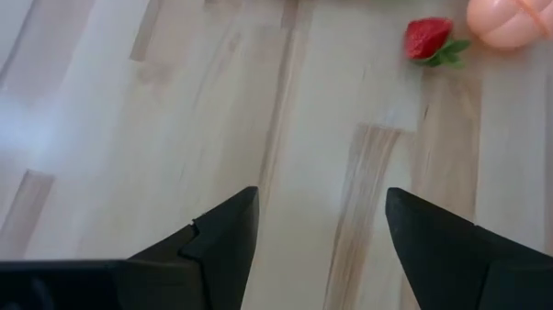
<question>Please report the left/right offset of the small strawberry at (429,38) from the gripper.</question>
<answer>Right 7.8 centimeters</answer>
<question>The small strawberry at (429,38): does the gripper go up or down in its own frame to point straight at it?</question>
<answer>Up</answer>
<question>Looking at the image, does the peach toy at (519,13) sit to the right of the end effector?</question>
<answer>Yep</answer>
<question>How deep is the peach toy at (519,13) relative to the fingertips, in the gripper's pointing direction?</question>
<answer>10.6 centimeters</answer>
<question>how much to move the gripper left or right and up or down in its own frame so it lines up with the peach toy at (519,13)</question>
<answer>Right 12.9 centimeters; up 7.2 centimeters</answer>
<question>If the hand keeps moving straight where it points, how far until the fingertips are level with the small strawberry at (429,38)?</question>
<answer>11.3 centimeters</answer>
